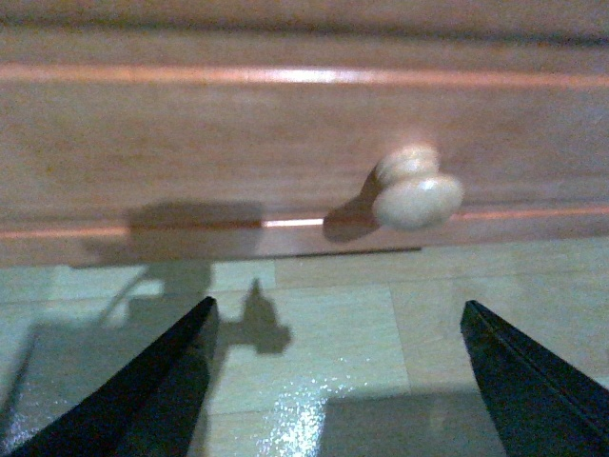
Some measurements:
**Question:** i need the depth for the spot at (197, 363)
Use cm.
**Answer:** Maybe 9 centimetres.

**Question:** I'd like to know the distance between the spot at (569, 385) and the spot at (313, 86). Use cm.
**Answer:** ~8 centimetres

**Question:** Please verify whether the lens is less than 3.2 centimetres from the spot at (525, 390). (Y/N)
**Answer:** N

